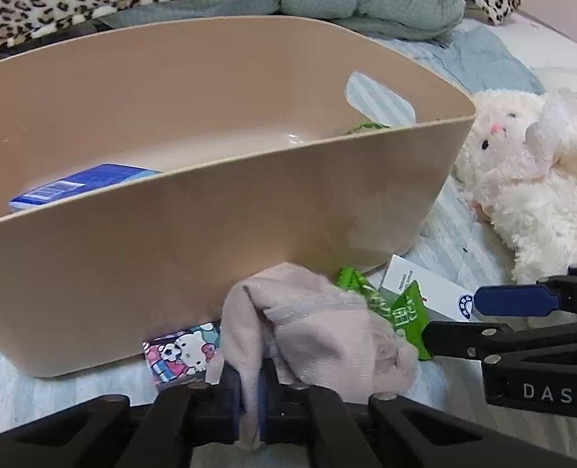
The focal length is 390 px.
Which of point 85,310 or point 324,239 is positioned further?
point 324,239

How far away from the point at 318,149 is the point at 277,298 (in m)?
0.05

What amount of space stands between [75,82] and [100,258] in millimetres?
193

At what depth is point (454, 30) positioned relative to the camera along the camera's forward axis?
0.69 m

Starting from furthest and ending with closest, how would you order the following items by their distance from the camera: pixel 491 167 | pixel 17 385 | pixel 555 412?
pixel 491 167 > pixel 17 385 > pixel 555 412

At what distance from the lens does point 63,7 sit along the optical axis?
0.45m

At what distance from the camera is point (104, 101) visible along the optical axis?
26.2 cm

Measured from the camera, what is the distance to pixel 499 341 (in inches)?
5.73

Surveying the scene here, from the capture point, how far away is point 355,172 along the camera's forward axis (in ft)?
0.52

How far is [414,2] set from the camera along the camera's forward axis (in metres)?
0.59

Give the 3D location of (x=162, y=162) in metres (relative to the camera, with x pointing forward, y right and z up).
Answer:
(0.302, -0.099, 0.058)

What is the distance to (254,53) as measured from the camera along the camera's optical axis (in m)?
0.30

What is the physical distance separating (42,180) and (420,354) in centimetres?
29.1

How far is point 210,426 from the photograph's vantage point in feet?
0.29

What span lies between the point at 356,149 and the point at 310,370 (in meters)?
0.08

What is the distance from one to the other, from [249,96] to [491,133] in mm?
202

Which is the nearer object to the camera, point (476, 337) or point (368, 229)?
point (476, 337)

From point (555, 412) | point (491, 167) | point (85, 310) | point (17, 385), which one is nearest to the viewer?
point (555, 412)

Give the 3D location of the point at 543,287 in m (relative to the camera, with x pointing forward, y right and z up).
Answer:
(0.183, 0.141, -0.025)

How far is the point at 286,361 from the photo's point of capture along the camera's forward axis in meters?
0.14

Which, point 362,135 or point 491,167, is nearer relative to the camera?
point 362,135

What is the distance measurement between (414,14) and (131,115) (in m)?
0.59

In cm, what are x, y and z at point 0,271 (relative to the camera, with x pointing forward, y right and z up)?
(10.2, -9.1, -1.0)
